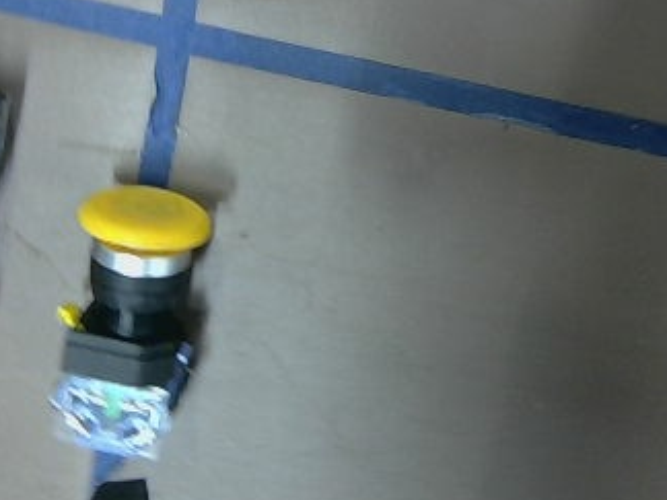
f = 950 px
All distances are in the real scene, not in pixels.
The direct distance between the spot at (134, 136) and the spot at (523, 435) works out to 16 centimetres.
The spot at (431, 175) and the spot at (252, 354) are 8 centimetres apart.
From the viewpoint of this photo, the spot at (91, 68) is 29 centimetres away.
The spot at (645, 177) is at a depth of 29 centimetres.
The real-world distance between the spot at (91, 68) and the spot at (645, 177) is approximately 17 centimetres.
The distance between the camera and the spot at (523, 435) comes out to 32 centimetres.
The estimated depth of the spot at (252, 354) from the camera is 32 centimetres.
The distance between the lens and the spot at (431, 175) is 30 centimetres.
